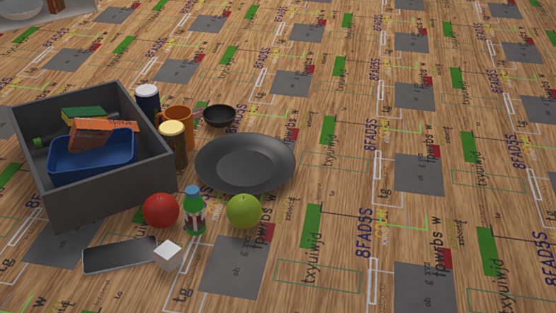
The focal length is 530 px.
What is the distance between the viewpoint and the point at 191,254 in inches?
44.86

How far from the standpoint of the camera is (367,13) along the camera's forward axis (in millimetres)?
2207

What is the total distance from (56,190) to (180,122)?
0.348m

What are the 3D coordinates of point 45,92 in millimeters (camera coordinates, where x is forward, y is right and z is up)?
(1654, -736, 203)

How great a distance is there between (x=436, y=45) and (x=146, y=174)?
1.260 metres

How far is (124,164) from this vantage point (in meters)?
1.230

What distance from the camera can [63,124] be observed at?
146.8 cm

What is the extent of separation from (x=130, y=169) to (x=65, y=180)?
0.567 feet

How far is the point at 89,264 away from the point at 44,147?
447 millimetres

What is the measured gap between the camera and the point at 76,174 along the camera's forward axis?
122.1 cm

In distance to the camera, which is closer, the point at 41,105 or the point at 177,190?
the point at 177,190

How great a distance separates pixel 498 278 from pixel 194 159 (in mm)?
786

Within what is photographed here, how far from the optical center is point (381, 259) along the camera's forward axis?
3.753 ft

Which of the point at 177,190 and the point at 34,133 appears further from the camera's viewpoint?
the point at 34,133

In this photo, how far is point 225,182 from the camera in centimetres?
132.6

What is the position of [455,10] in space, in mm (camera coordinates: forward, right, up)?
(2244, 747, 612)

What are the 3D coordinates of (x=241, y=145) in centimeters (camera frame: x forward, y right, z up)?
(144.5, -10.0, 3.1)

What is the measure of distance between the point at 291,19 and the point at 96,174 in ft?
3.897

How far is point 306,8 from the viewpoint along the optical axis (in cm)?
223.5

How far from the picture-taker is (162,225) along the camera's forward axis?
116.5 cm
